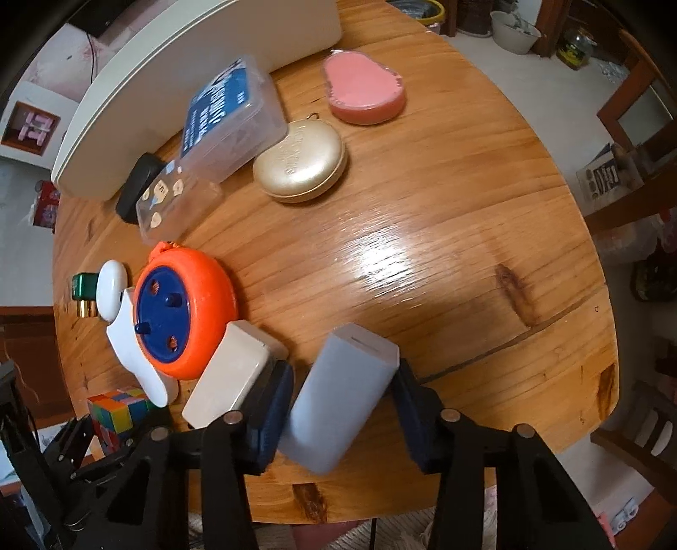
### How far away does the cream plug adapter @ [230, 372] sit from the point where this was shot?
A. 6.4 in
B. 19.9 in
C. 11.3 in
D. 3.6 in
D

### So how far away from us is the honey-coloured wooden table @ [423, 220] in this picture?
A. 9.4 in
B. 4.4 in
B

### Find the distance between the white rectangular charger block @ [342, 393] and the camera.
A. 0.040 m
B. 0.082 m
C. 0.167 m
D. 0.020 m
B

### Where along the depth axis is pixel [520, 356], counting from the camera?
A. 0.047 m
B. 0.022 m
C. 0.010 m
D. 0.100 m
D

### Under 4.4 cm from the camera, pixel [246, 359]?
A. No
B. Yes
A

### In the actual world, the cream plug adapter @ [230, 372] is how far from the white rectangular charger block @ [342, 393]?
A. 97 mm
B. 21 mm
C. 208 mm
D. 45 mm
D

